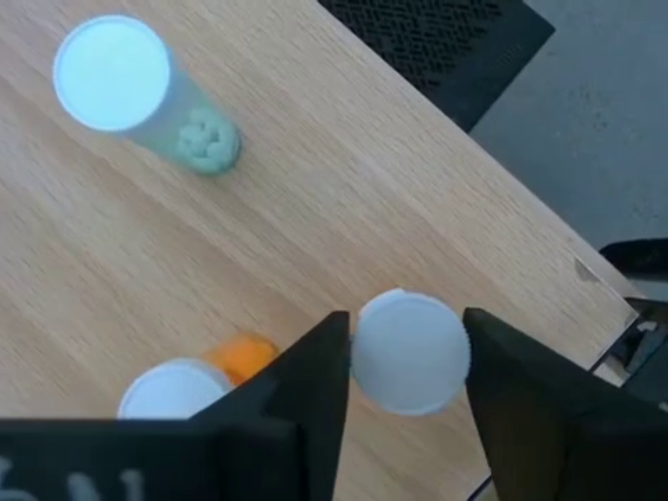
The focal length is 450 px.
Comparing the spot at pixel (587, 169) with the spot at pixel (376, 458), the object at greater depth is the spot at pixel (587, 169).
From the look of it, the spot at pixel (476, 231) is 15.4 cm from the camera.
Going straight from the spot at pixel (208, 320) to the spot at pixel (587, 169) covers 117.8 cm.
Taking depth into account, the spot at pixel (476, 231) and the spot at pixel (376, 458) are 8.6 cm apart.
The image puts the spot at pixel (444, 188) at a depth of 15.5 cm.
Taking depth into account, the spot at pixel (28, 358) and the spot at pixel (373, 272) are 12.6 cm apart.
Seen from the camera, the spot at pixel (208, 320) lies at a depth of 16.1 cm.
